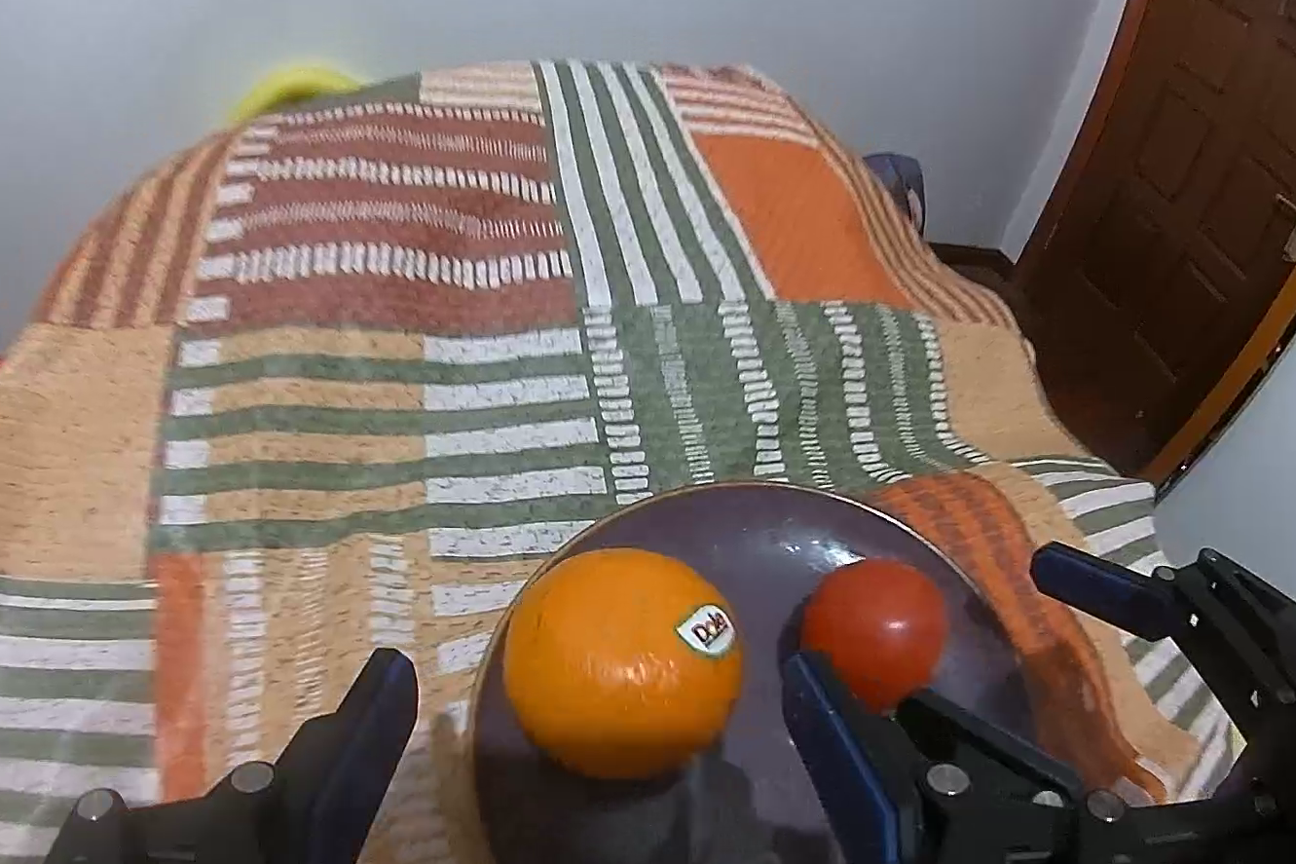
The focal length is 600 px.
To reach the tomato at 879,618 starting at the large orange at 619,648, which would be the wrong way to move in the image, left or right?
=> left
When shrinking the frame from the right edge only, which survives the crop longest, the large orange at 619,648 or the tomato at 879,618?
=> the large orange
